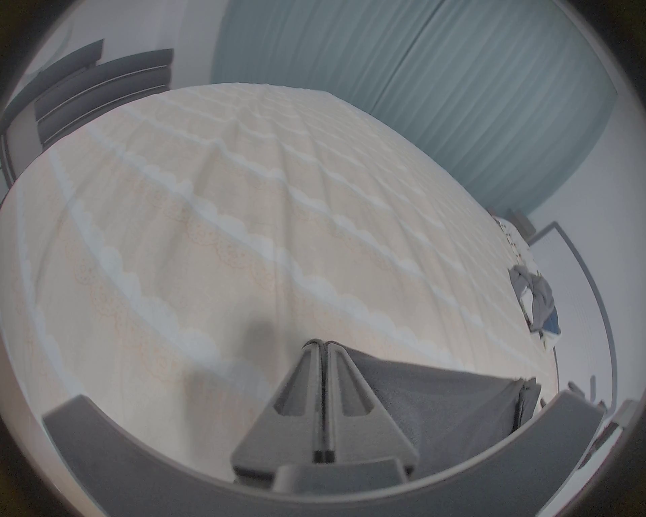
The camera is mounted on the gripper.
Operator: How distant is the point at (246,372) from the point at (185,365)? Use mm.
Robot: Straight line: 32 millimetres.
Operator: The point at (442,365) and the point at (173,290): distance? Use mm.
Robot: About 225 millimetres apart.
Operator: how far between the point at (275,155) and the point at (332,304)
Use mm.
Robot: Estimated: 184 millimetres.
